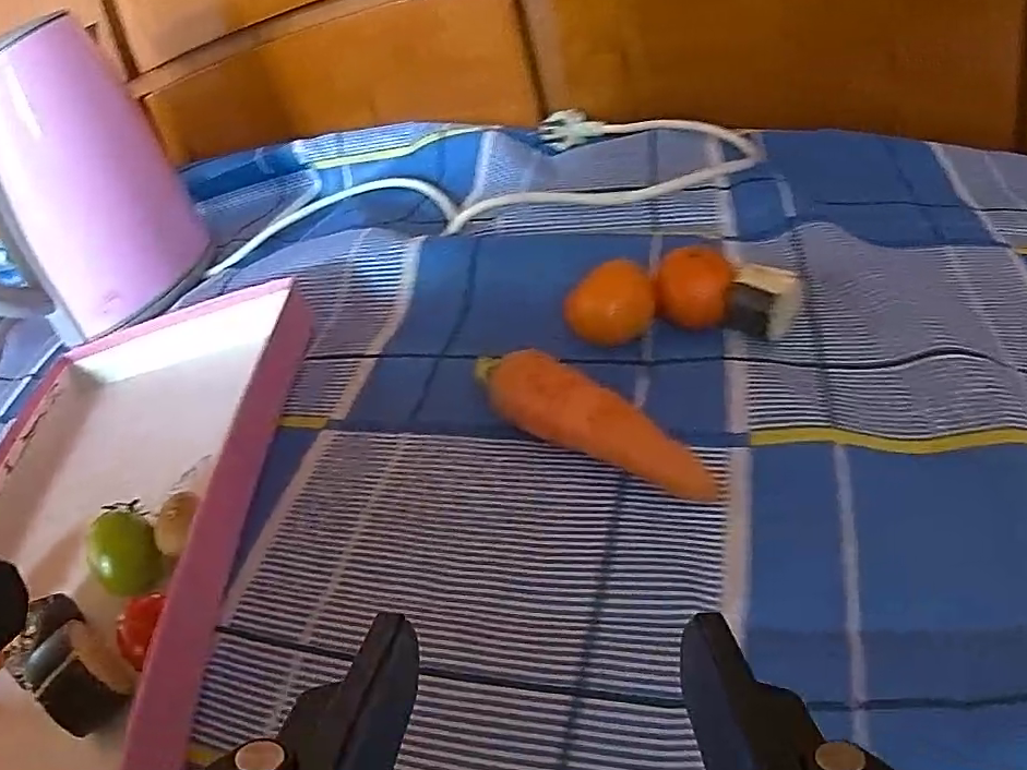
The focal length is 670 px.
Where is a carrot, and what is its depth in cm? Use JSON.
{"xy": [547, 398], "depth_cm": 24.2}
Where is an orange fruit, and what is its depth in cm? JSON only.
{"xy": [607, 310], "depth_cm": 28.2}
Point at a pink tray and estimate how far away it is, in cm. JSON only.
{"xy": [170, 402], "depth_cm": 32.1}
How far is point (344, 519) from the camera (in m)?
0.244
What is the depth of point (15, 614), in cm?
10.7
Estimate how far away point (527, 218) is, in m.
0.375
